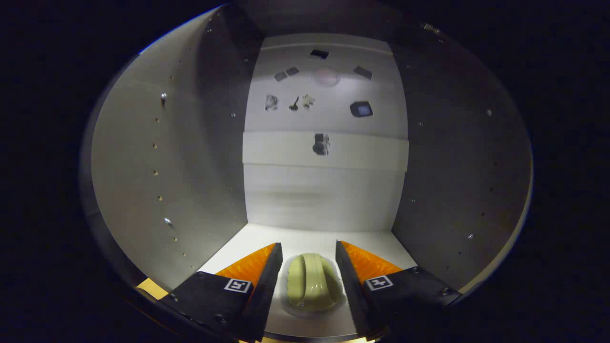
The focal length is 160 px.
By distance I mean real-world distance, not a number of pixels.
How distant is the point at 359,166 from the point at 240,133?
0.255 m

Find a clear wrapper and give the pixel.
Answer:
(312, 285)

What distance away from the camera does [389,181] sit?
0.298 m

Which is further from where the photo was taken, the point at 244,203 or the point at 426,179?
the point at 244,203

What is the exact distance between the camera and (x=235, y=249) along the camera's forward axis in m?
0.229

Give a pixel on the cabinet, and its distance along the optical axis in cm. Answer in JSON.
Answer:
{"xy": [305, 238], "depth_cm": 30.1}

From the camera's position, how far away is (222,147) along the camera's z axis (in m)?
0.240

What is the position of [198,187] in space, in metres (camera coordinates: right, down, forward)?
(-0.158, 0.016, 0.185)

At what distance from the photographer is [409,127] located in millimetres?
266

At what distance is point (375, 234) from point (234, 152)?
0.368 m

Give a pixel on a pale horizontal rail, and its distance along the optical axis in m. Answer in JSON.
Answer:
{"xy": [286, 150], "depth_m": 0.302}

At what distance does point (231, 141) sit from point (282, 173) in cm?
12.7

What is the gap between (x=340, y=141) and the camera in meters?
0.290

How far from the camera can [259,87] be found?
290mm

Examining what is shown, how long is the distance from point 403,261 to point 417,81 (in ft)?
1.273

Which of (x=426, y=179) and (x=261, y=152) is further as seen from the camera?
(x=261, y=152)

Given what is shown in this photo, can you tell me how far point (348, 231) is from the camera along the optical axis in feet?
1.093

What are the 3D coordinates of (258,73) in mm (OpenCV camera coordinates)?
(-122, -292, 283)

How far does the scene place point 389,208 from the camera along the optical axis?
0.313 metres

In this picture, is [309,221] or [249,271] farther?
[309,221]
